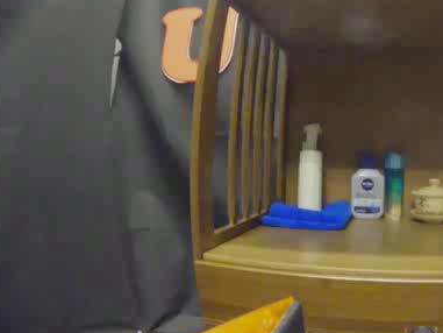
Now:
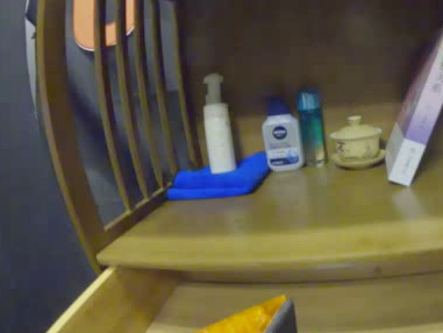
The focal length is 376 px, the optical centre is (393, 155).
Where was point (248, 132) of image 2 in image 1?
[336, 181]
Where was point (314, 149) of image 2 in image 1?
[393, 205]
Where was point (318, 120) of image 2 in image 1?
[399, 180]
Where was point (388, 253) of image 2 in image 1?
out of view
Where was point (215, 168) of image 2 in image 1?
[305, 205]
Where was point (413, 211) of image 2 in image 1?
out of view
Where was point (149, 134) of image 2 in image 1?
[254, 164]
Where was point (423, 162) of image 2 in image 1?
out of view
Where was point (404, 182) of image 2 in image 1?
out of view
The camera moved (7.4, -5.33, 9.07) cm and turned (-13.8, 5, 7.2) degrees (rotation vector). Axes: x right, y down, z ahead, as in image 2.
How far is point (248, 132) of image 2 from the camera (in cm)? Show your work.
Same point in image 1: (336, 181)
Lens distortion: too large to triangulate
Depth by eye ≈ 62.3 cm
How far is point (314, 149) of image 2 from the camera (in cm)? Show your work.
Same point in image 1: (393, 205)
Lens distortion: too large to triangulate
Depth by eye ≈ 62.4 cm
